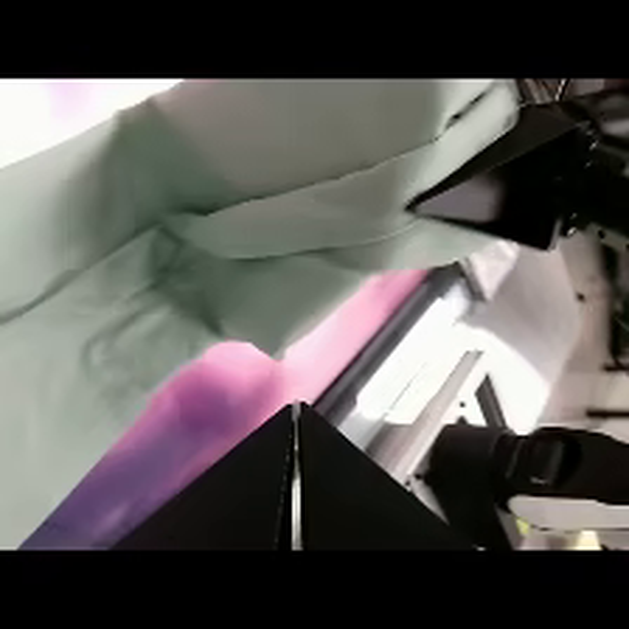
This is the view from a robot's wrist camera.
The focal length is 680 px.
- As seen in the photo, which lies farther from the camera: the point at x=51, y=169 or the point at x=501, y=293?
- the point at x=501, y=293
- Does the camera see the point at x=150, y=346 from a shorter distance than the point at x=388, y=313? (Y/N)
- Y
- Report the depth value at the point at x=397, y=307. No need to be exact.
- 29 in
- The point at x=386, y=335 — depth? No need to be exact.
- 28 in
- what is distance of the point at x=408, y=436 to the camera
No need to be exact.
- 29 in
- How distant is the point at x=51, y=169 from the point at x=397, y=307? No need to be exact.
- 16 in
